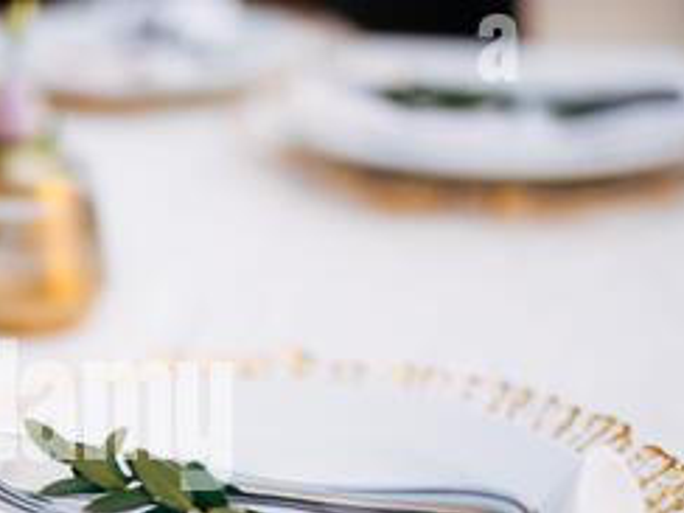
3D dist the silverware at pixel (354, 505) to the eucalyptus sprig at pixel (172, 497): 60 millimetres
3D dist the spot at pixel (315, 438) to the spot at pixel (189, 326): 233 millimetres
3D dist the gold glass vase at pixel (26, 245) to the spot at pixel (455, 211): 280 millimetres
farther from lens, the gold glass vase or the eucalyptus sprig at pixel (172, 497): The gold glass vase
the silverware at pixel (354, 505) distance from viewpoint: 650 millimetres
